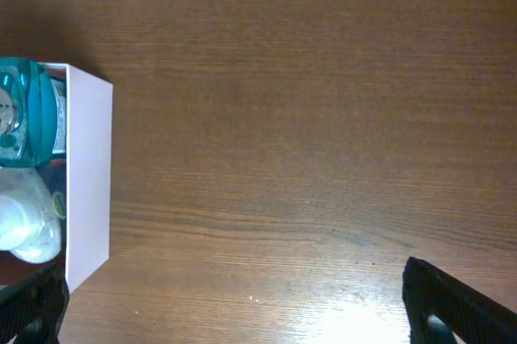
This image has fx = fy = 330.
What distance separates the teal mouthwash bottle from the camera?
Looks like 0.202 metres.
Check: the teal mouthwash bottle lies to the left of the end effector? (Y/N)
Y
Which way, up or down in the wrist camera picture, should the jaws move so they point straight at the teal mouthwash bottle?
The answer is up.
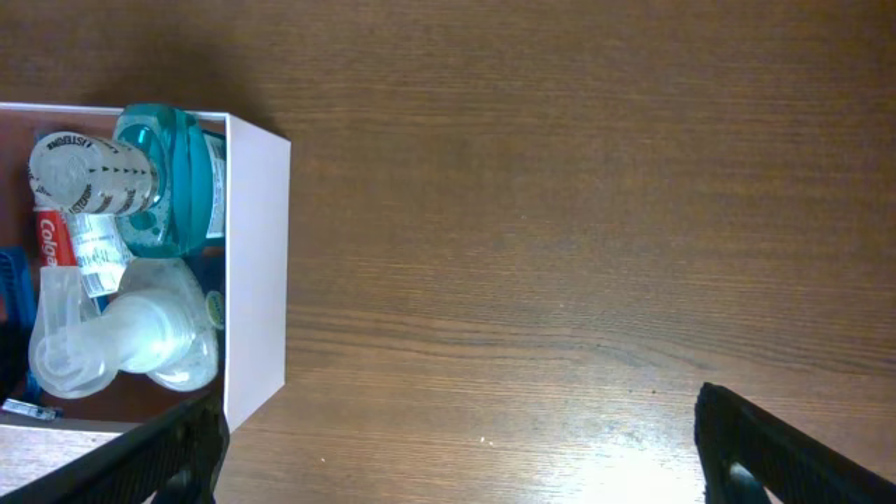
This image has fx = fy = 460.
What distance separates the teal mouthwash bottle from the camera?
Looks like 0.203 metres.
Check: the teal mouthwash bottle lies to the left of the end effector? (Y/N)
Y
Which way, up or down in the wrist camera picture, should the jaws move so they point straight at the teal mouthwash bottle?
The answer is up.
